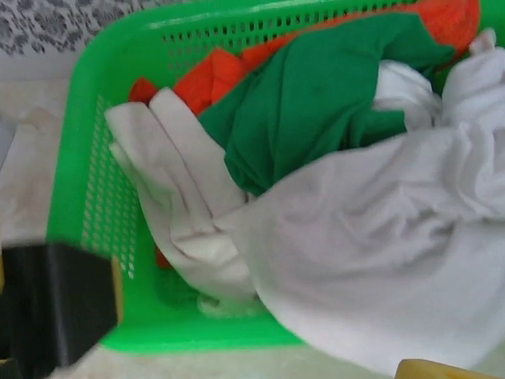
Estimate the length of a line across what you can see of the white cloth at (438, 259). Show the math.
Physical span ≈ 11.5 cm
Opposite edges: (366, 149), (495, 345)
Span in pixels = sqrt((495 - 366)^2 + (345 - 149)^2) = 235 px
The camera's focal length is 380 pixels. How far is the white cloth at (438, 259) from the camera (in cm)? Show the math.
Depth = focal length * physical span / span in pixels = 380 * 11.5 / 235 = 18.6 cm
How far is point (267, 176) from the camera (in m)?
0.256
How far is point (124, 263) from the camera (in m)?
0.277
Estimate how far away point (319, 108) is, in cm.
24.0
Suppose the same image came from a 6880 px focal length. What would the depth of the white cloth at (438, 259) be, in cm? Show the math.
Depth = focal length * physical span / span in pixels = 6880 * 11.5 / 235 = 336.7 cm
